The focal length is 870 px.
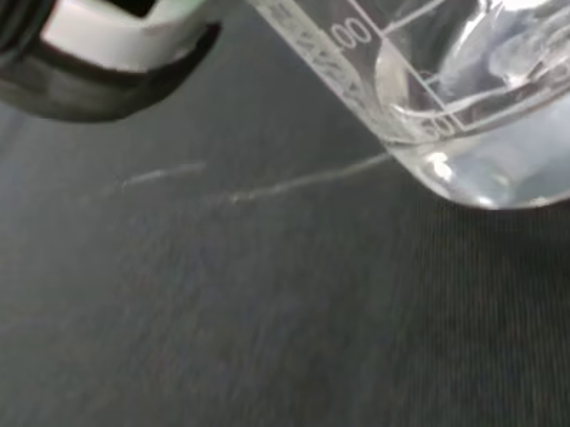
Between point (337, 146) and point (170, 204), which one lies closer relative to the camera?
point (337, 146)

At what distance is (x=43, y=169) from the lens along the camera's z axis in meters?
0.322

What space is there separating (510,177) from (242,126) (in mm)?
103

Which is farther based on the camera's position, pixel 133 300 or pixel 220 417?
pixel 133 300

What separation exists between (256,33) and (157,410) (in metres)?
0.127

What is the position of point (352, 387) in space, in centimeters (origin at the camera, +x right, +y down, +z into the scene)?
(1.0, 2.7, 13.5)

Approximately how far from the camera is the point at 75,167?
29.8 centimetres

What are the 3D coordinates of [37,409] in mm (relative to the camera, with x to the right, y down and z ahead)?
(-57, 45, 206)

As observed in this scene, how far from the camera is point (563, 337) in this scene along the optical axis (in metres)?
0.113

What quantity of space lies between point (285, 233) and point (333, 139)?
0.96 inches

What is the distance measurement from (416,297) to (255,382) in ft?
0.114

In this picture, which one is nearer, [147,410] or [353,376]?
[353,376]

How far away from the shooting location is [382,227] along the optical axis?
0.154 meters

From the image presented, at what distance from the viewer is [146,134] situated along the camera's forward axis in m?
0.269

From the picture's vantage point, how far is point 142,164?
0.839ft

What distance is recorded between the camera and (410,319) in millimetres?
135

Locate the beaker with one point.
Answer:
(527,29)

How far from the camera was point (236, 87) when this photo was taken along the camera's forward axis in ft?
0.792
